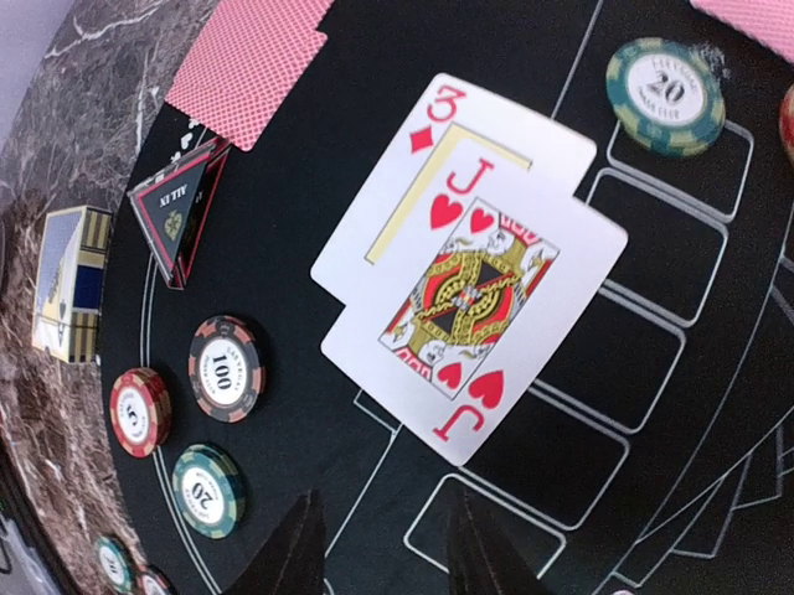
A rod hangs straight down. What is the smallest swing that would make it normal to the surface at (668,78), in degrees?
0
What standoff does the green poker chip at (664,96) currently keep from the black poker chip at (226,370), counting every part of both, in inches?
5.6
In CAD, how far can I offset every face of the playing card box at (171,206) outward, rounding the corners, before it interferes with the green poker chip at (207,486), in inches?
2.7
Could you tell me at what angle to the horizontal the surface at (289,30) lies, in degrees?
1
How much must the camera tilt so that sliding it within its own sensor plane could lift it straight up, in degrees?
68
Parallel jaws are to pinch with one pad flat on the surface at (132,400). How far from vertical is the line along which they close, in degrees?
2
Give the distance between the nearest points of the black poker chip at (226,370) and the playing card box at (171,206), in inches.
1.1
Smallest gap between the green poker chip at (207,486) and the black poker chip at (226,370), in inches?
0.6
